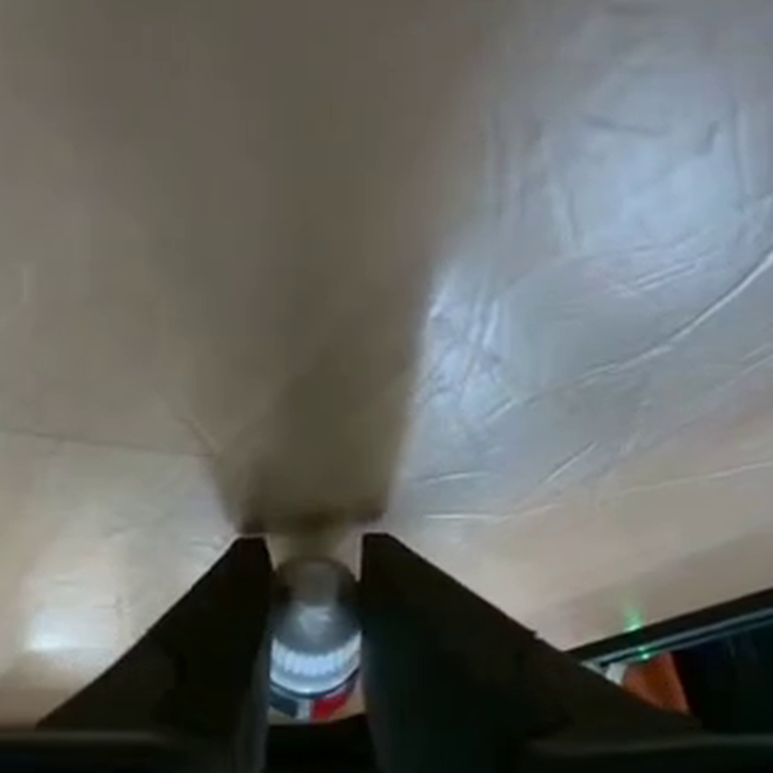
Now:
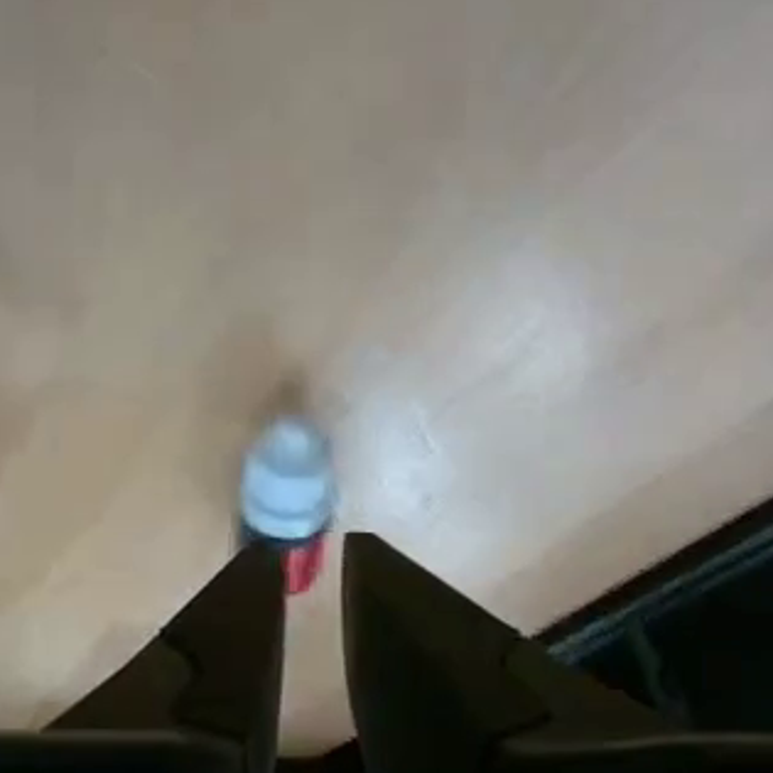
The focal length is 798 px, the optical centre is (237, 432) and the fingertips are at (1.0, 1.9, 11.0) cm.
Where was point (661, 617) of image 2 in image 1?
[763, 628]
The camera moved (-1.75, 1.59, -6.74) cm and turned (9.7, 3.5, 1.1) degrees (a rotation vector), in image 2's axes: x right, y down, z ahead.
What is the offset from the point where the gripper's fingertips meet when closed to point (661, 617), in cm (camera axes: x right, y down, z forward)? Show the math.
Match in image 1: (763, 628)
Lens distortion: small
With the camera's turn undone = (763, 628) rotated by (-9.7, -3.5, -1.1) degrees = (727, 758)
Parallax in y = 758 - 617 = 141 px
Pixels from centre = 758 - 432 = 326 px
Depth = (focal length * move down - pixels from centre * move ahead) / parallax = (798 * 1.59 - 326 * (-6.74)) / 141 = (1268.82 - (-2197.24)) / 141 = 3466.06 / 141 = 24.6 cm
Right of the camera = (x - centre x) * depth / focal length = (661 - 237) * 24.6 / 798 = 13.1 cm
Down from the camera = (y - centre y) * depth / focal length = (617 - 432) * 24.6 / 798 = 5.7 cm
Offset = (right, down, depth) - fingertips = (13.1, 5.7, 24.6) - (1.0, 1.9, 11.0) = (12.1, 3.8, 13.6) cm
Would closing now pinch that exact spot? no
